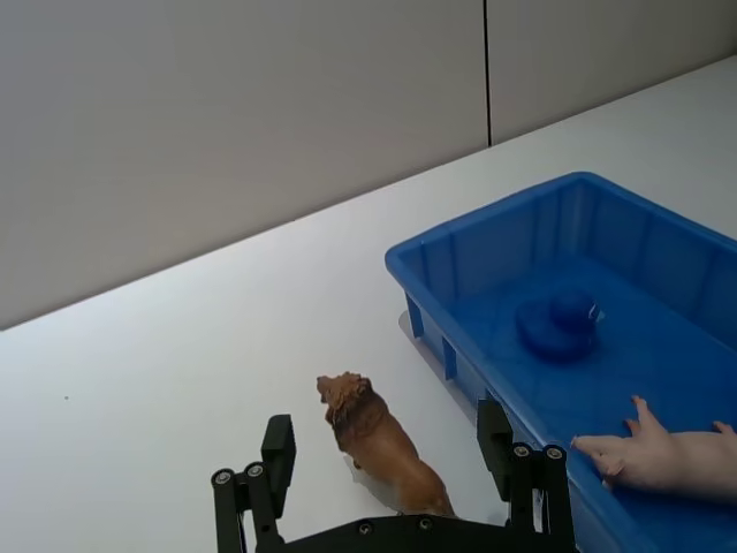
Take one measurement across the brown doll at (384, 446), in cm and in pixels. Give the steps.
True span ≈ 2.8 cm
Edges: (357, 467), (404, 433)
Span in the image = √((404 - 357)² + (467 - 433)²) = 58 px
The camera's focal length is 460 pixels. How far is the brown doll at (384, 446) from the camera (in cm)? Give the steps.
Depth = focal length · true span / span in the image = 460 · 2.8 / 58 = 22.2 cm
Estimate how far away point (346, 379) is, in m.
0.226
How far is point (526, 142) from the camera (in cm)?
55.3
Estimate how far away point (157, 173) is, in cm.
43.1
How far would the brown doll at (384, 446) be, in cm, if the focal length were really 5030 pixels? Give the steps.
Depth = focal length · true span / span in the image = 5030 · 2.8 / 58 = 242.8 cm
